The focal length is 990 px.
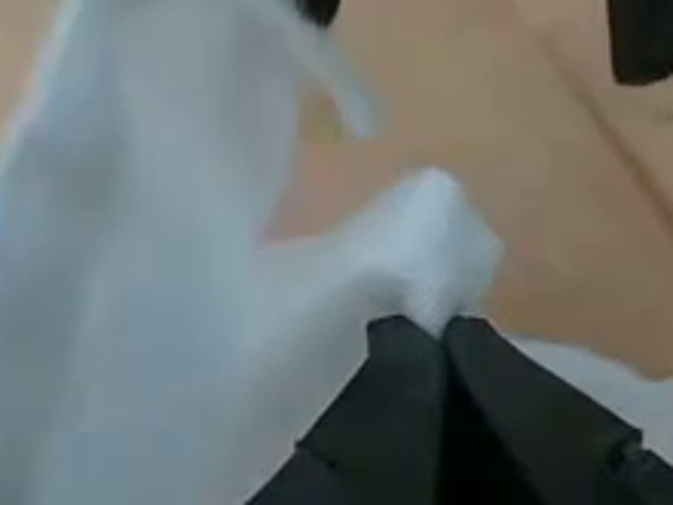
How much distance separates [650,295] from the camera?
0.214m

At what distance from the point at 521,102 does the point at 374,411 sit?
180 millimetres

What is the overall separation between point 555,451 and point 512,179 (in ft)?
0.559

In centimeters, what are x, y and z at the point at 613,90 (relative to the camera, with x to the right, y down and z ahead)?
(6.9, -4.0, 24.3)

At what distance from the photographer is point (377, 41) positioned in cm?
27.4

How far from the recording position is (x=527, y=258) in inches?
8.95

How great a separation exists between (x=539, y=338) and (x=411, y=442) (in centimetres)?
14.6

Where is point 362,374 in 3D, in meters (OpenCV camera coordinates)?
(0.002, 0.011, 0.090)

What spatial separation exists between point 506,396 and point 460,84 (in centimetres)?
18.3

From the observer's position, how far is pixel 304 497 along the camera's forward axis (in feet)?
0.222

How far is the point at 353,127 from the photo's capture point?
0.252 metres

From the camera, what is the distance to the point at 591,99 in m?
0.244

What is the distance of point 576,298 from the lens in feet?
0.718

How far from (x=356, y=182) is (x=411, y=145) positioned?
1.7 centimetres

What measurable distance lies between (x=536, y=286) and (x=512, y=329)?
0.46 inches

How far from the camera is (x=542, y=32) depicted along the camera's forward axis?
25.8 centimetres

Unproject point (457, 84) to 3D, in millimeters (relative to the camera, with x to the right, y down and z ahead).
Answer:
(32, -44, 259)

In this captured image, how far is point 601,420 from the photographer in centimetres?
7.9
